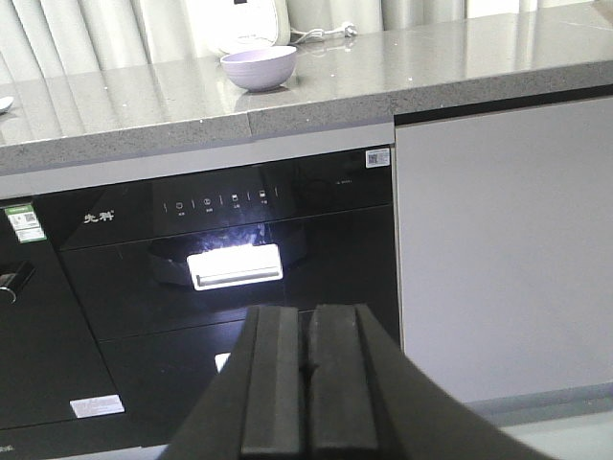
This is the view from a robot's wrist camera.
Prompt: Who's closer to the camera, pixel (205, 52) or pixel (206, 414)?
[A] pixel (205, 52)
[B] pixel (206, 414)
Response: [B] pixel (206, 414)

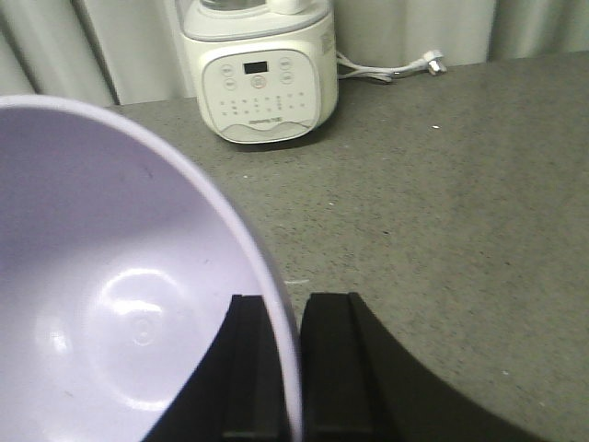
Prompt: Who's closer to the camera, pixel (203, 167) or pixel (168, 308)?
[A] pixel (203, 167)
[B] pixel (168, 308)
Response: [B] pixel (168, 308)

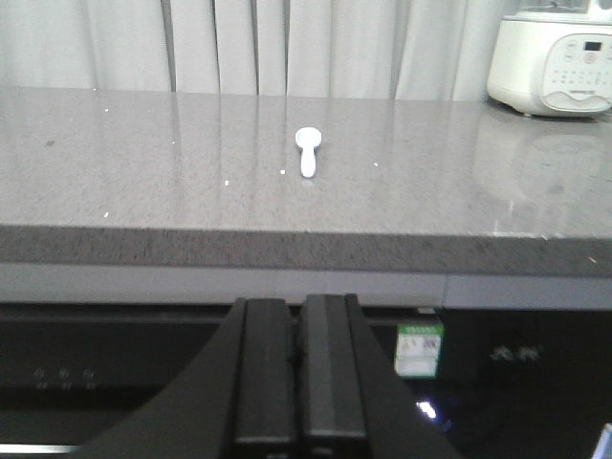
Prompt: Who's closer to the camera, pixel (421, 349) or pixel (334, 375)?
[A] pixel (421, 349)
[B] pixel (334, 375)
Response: [B] pixel (334, 375)

